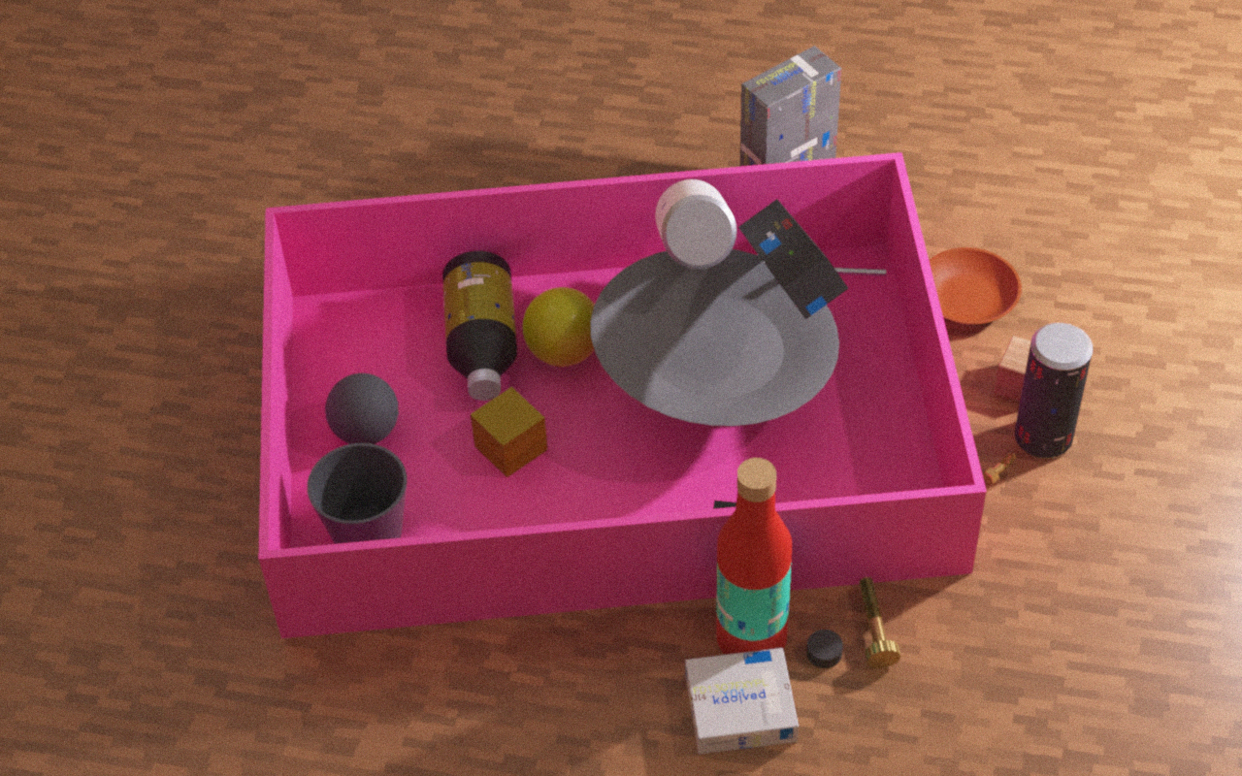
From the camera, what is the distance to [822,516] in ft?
5.78

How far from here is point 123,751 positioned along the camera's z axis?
176.3cm

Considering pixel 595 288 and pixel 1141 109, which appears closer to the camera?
pixel 595 288

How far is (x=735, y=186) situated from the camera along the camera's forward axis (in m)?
2.01

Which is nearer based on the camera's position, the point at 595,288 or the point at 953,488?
the point at 953,488

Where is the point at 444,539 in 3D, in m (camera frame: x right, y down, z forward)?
(-0.144, 0.124, 1.742)

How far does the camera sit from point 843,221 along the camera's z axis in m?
2.06

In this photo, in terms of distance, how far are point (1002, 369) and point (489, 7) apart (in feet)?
2.46

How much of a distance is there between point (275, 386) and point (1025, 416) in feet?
2.19

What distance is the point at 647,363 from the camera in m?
1.91

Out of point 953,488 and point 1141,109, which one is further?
point 1141,109

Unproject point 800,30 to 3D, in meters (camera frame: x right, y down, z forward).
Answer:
(0.194, -0.387, 2.301)

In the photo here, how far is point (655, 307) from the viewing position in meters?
1.96

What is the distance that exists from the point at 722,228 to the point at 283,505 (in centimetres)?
45.5

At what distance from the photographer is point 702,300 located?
1.97m

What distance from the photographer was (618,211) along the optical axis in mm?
2024

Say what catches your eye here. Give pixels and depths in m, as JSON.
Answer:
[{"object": "box", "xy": [740, 700], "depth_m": 1.745}, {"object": "plate", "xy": [711, 340], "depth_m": 1.934}]

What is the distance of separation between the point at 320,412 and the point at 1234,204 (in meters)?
0.92
